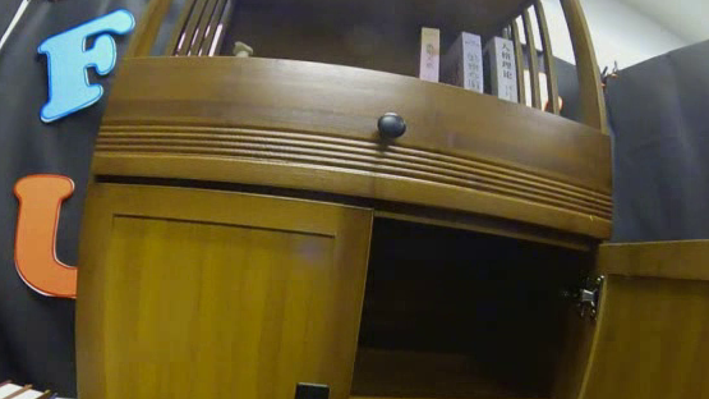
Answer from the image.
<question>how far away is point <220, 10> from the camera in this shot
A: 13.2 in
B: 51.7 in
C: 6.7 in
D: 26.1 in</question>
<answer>D</answer>
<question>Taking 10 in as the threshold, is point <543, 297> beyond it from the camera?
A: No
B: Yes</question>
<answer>B</answer>
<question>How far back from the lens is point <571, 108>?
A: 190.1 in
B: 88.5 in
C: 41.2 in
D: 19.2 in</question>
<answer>C</answer>
